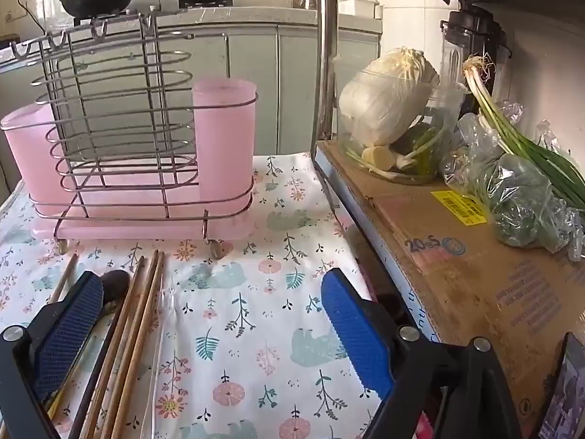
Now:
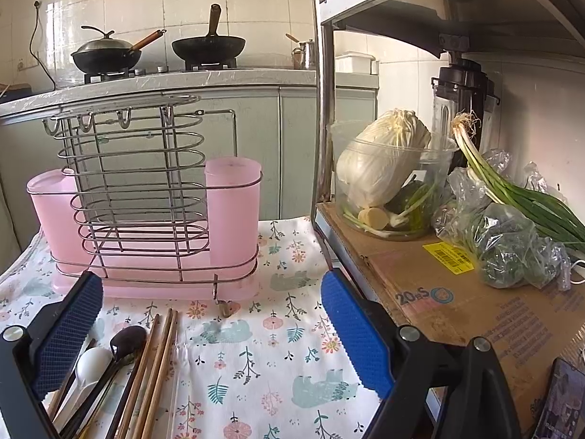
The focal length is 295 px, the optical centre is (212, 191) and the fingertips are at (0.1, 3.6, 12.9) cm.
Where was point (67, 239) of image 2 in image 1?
[44, 177]
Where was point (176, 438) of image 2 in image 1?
[160, 401]
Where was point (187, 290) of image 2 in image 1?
[175, 229]
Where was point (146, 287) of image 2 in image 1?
[130, 225]
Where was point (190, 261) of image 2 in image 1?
[178, 195]
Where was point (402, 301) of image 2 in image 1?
[411, 248]
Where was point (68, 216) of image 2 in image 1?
[44, 151]
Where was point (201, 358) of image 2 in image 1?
[189, 305]
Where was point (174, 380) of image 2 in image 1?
[158, 332]
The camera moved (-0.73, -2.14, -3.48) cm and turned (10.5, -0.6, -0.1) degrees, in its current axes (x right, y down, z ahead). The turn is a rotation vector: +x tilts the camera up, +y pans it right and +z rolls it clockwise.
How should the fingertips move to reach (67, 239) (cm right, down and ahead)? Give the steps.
In image 1: (44, 177)
Lens distortion: too large to triangulate
Estimated depth: about 32.7 cm
Right of the camera: about -17.8 cm
Down from the camera: about 5.9 cm
Offset = (right, down, depth) - fingertips = (-17.8, 5.9, 32.7) - (0.1, 3.6, 12.9) = (-17.9, 2.3, 19.8) cm
Between the fingers? no
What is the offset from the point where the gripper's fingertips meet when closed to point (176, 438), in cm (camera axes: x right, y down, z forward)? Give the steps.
In image 1: (160, 401)
Lens distortion: too large to triangulate
Estimated depth: about 17.8 cm
Right of the camera: about -2.9 cm
Down from the camera: about 20.5 cm
Offset = (right, down, depth) - fingertips = (-2.9, 20.5, 17.8) - (0.1, 3.6, 12.9) = (-3.0, 16.9, 4.9) cm
Between the fingers? no
